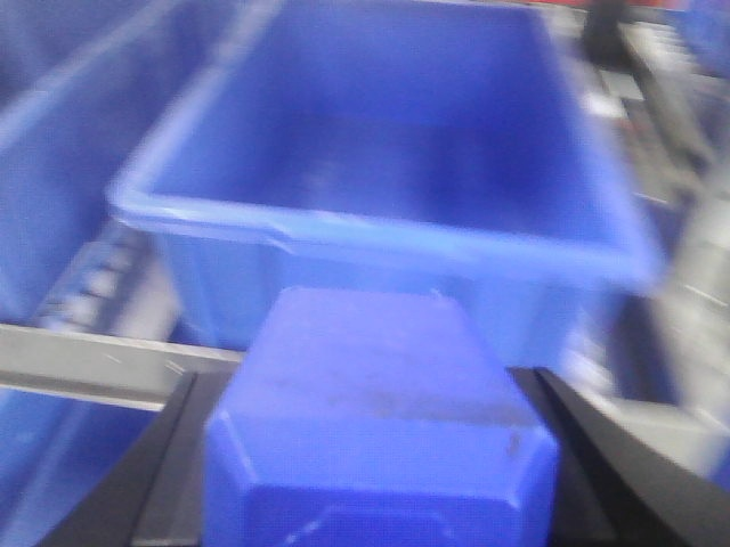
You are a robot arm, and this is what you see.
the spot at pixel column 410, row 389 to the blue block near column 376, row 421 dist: 0.010 m
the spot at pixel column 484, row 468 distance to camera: 0.065 m
